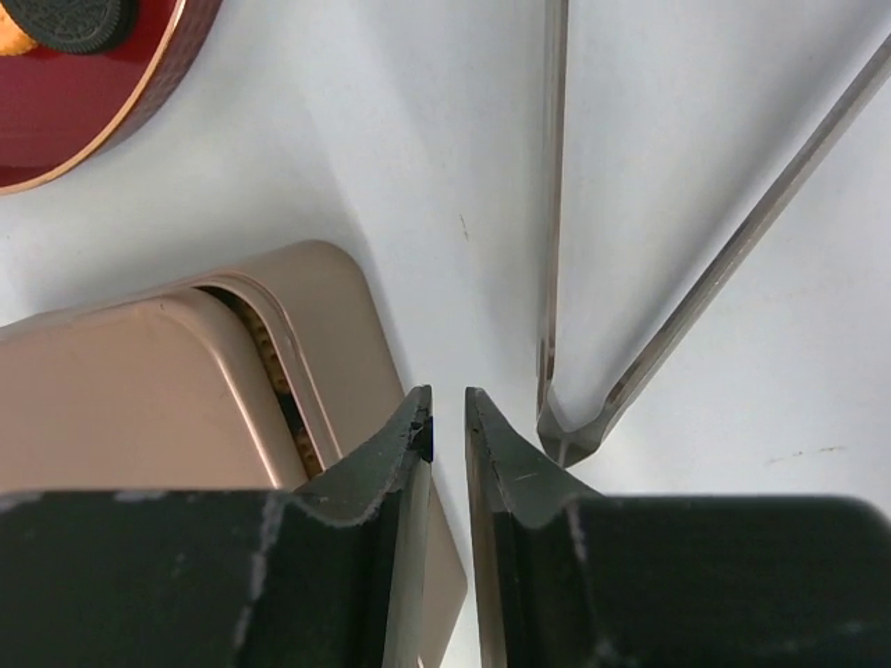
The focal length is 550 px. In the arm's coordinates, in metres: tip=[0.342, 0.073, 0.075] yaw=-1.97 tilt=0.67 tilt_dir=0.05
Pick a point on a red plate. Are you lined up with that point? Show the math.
Red plate: at (70, 107)
Where the gripper would land if lowered straight down: (501, 339)
Offset right in the picture ~ -0.182 m
Offset up in the picture ~ 0.089 m
Picture right, in the arm's axes = (cos(yaw), sin(yaw)) = (cos(-1.97), sin(-1.97)) = (-0.389, -0.921)
Picture up, in the arm's axes = (-sin(yaw), cos(yaw)) = (0.921, -0.389)
Move = offset right * picture right + offset up * picture up = -0.182 * (-0.389, -0.921) + 0.089 * (0.921, -0.389) = (0.153, 0.133) m
New position = tip + move = (0.342, 0.073) + (0.153, 0.133) = (0.495, 0.206) m
Distance to move = sqrt(0.153**2 + 0.133**2) = 0.203 m
Lined up (within 0.02 m)? 0.203 >= 0.02, so no
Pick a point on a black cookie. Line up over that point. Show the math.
Black cookie: at (70, 27)
Where the gripper would land if lowered straight down: (501, 339)
Offset right in the picture ~ -0.154 m
Offset up in the picture ~ 0.112 m
Picture right, in the arm's axes = (cos(yaw), sin(yaw)) = (cos(-1.97), sin(-1.97)) = (-0.389, -0.921)
Picture up, in the arm's axes = (-sin(yaw), cos(yaw)) = (0.921, -0.389)
Move = offset right * picture right + offset up * picture up = -0.154 * (-0.389, -0.921) + 0.112 * (0.921, -0.389) = (0.163, 0.098) m
New position = tip + move = (0.342, 0.073) + (0.163, 0.098) = (0.505, 0.171) m
Distance to move = sqrt(0.163**2 + 0.098**2) = 0.190 m
Lined up already (within 0.02 m)? 0.190 >= 0.02, so no
